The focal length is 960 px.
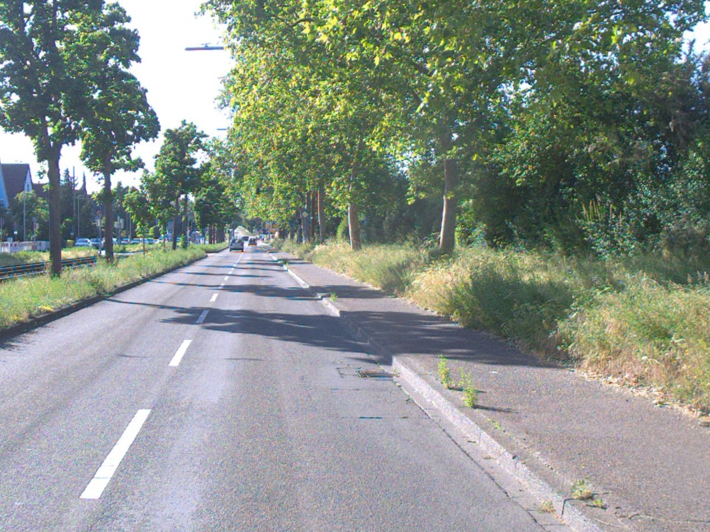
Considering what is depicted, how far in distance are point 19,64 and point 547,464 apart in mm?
19952

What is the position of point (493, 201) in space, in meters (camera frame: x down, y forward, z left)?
(-2.60, 40.77, -5.79)

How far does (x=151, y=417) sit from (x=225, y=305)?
42.8ft

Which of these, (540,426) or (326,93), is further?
(326,93)

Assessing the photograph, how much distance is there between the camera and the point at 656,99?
26.2 metres

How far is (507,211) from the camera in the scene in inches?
1603

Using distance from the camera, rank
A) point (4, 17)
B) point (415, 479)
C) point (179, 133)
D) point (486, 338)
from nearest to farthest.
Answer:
point (415, 479), point (486, 338), point (4, 17), point (179, 133)

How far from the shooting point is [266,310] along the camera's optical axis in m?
20.0

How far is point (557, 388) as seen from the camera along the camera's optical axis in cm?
925

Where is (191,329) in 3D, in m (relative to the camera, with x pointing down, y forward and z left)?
(1.01, 15.94, 2.74)

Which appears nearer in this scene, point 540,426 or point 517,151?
point 540,426

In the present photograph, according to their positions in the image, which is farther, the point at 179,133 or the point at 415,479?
the point at 179,133

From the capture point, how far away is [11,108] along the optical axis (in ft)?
73.1

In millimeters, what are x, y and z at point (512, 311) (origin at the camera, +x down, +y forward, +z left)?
(588, 13337, -2141)

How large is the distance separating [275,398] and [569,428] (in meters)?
3.01

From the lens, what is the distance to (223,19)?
22.3 meters

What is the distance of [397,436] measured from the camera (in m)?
7.74

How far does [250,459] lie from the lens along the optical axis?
684 cm

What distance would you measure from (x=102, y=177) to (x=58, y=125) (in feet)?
35.6

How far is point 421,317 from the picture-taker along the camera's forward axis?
17092 mm

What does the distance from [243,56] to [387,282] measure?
676 cm

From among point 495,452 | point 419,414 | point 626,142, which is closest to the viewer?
point 495,452

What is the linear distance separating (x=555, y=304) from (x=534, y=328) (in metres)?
0.51
